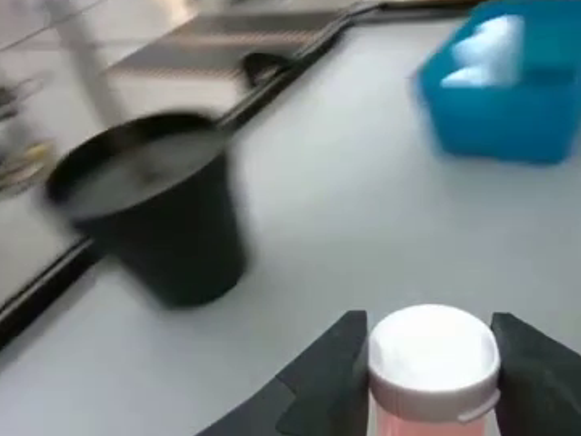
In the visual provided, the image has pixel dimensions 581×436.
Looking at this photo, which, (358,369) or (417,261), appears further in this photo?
(417,261)

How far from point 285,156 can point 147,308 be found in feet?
0.618

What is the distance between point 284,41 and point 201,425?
3.230 metres

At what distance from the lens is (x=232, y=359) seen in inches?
12.45

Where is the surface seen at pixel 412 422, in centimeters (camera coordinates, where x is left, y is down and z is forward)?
(-2.1, 3.5, 8.5)

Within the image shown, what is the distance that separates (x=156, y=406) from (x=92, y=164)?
16.7 centimetres

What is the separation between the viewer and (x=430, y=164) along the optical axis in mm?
413

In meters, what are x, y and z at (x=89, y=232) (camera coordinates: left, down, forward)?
(0.109, 0.009, 0.311)

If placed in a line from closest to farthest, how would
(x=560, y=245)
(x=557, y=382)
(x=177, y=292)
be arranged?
(x=557, y=382)
(x=560, y=245)
(x=177, y=292)

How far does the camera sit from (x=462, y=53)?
432 mm

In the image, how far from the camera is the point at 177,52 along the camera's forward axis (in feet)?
11.983

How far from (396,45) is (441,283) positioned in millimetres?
396

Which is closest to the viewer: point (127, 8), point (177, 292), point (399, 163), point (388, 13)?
point (177, 292)

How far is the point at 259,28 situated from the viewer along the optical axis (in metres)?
3.597

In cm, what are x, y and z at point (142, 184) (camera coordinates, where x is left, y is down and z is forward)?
(8.8, -2.0, 34.1)

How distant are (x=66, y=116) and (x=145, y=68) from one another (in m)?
0.581

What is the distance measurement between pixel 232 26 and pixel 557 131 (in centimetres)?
369.1

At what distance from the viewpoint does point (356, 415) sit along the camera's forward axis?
0.084 meters

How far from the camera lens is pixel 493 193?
1.187ft

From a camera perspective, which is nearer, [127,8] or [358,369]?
[358,369]

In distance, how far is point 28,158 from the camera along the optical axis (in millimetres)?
2995

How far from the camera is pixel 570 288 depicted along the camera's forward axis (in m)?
0.275

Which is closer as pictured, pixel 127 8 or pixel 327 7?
pixel 327 7
